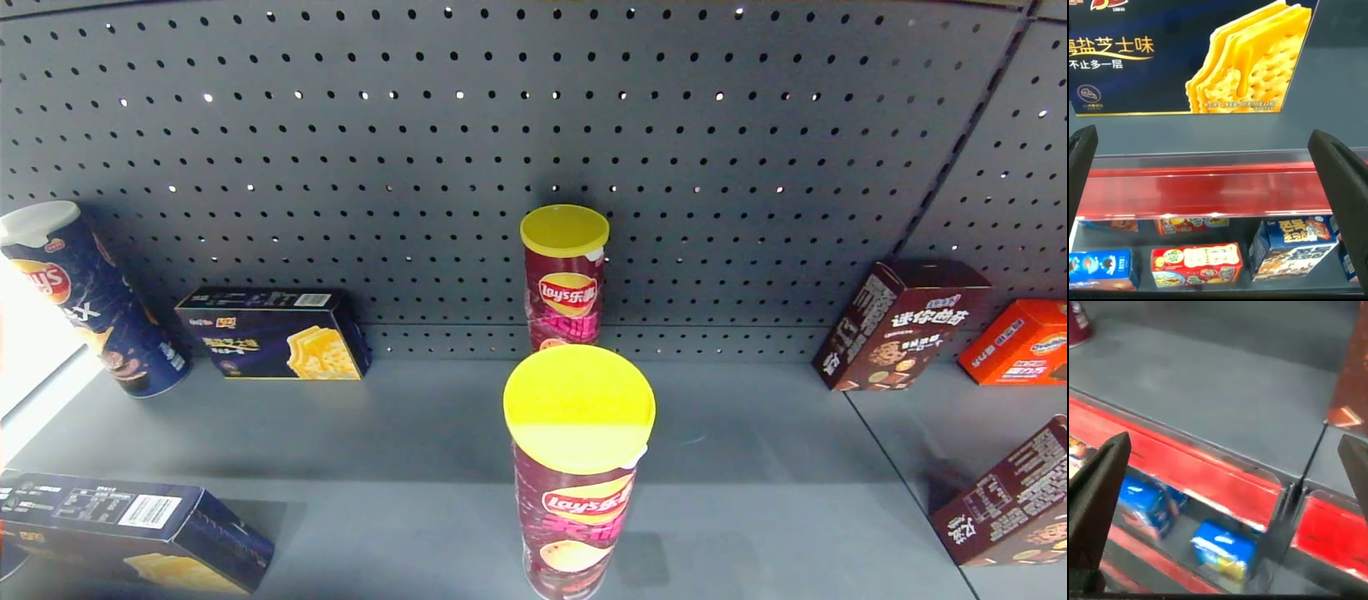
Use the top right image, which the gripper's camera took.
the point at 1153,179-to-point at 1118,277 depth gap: 0.215 meters
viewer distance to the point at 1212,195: 0.186 meters
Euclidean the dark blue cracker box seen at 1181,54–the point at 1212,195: 0.094 meters
